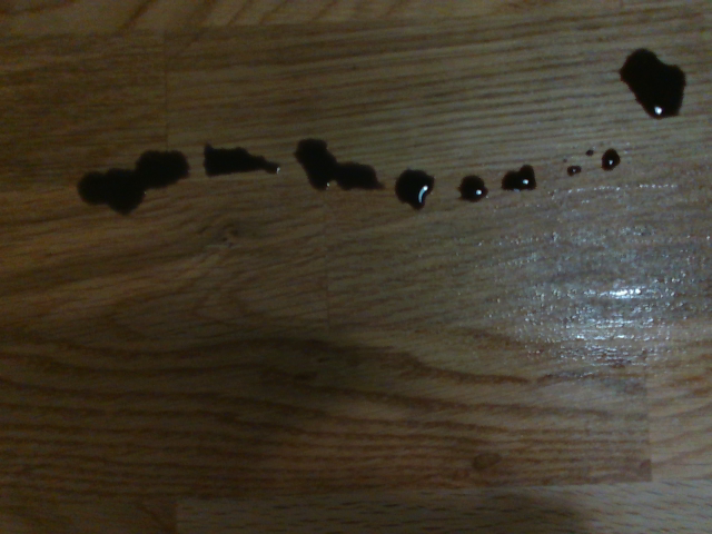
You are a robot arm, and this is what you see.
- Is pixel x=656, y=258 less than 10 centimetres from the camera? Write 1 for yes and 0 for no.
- 0
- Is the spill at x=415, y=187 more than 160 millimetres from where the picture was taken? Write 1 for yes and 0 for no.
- 1
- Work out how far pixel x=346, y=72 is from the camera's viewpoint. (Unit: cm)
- 21 centimetres.
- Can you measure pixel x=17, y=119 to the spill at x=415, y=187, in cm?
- 12 centimetres.
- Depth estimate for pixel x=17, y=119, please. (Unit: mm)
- 208 millimetres.
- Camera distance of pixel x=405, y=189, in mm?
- 207 millimetres.
